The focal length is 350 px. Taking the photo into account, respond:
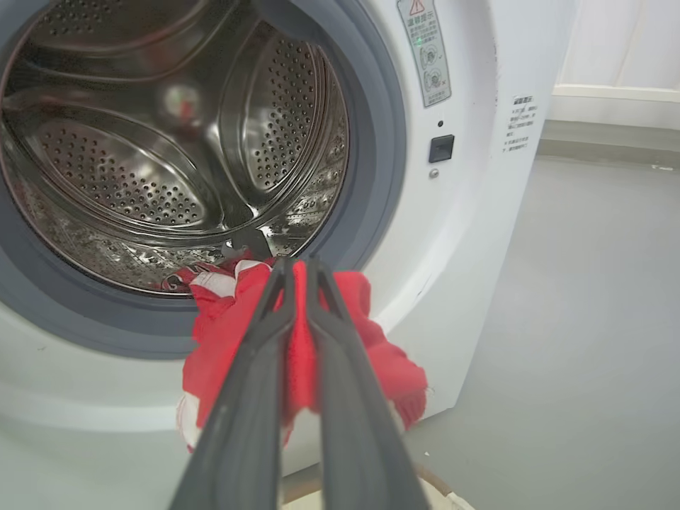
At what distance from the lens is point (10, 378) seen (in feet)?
0.866

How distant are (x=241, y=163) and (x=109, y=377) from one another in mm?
434

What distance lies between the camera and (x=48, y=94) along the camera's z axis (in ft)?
1.486

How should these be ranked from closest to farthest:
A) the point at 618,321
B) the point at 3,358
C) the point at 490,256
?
the point at 3,358, the point at 490,256, the point at 618,321

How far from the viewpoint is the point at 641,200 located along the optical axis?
1.170 meters

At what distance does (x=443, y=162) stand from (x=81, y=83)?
514 mm

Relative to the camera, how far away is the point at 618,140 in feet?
5.222

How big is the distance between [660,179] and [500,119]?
1.423 metres

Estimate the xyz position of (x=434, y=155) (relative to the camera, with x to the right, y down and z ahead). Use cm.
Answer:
(8.2, -8.7, 31.0)

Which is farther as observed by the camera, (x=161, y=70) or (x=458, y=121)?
(x=161, y=70)

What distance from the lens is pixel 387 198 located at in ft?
1.041

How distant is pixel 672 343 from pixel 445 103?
771 mm

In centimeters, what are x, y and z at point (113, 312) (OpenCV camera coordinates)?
(-20.6, 5.3, 30.0)

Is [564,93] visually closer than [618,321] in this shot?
No

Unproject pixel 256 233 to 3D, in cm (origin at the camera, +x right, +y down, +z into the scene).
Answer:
(-16.2, -4.2, 66.7)

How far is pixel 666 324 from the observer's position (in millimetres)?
759

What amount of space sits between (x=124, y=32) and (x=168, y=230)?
335 millimetres

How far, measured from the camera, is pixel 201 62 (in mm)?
512

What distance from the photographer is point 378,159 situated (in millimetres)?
292

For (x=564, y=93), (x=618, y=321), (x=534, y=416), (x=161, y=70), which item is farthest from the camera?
(x=564, y=93)

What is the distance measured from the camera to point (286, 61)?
579 millimetres

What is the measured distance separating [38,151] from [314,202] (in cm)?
45.1

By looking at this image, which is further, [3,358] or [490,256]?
[490,256]
